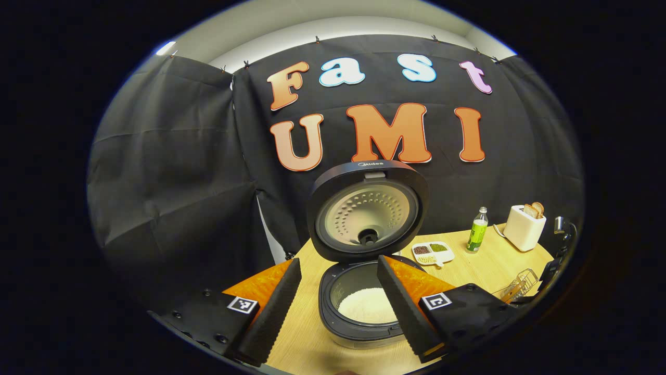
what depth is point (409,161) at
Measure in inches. 25.5
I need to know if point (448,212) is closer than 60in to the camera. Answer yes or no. Yes
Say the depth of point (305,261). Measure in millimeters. 601
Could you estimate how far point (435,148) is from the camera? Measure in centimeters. 60.1
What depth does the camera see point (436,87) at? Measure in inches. 20.4
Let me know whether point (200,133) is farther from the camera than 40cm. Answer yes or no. Yes
